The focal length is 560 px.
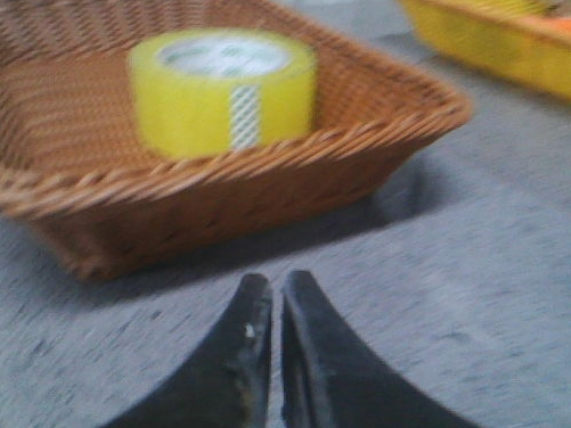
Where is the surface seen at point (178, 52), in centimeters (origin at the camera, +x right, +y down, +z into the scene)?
(-6.8, -10.2, 35.1)

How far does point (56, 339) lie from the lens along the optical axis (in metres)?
0.23

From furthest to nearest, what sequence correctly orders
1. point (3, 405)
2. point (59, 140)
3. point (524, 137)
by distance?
point (524, 137) > point (59, 140) > point (3, 405)

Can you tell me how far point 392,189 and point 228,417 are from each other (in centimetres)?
28.1

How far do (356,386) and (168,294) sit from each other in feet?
0.62

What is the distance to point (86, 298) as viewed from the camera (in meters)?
0.24

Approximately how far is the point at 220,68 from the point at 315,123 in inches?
2.87

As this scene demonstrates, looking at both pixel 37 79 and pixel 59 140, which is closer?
pixel 59 140

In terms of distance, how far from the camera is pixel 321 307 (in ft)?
0.31

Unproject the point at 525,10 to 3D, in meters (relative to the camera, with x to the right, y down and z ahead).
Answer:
(0.267, -0.226, 0.621)

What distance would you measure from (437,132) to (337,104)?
4.30 inches

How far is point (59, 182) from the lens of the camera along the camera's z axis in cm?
19.6

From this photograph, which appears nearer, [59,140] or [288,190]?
[288,190]

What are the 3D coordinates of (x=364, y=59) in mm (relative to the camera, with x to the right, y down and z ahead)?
(49, -97, 347)

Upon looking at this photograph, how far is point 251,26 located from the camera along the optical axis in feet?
1.47

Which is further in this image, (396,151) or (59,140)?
(59,140)

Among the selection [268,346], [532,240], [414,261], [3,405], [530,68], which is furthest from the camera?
[530,68]

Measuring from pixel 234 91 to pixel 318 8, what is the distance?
0.45 metres

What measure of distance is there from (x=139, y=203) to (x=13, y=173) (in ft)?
0.14

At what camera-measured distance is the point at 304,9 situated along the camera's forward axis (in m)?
0.68

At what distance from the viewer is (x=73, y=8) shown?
44.9 cm

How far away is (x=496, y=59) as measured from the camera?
1.555 feet

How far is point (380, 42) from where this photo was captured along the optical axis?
58.1cm
